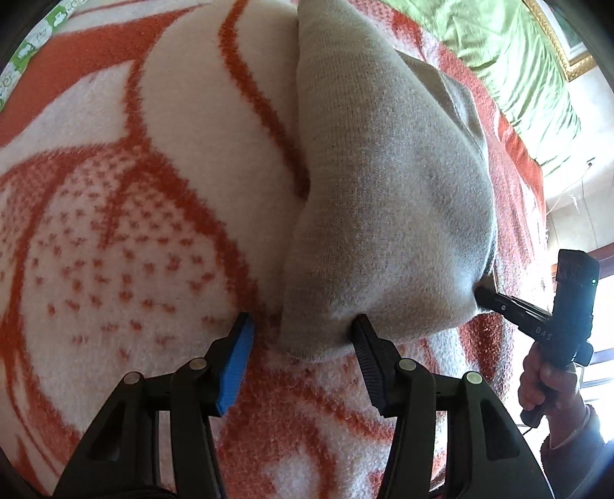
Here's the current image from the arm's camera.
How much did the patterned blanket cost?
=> The photo can't tell us what the blanket cost.
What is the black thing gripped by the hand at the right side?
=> It is a hand-held gripper device with black jaws.
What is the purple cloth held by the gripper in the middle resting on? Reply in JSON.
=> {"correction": "the cloth is grey, not purple", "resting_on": "a patterned fuzzy blanket"}
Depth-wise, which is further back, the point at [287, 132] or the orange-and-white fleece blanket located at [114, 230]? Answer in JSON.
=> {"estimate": "point at [287, 132]"}
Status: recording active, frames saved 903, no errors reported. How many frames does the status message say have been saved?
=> 903 frames
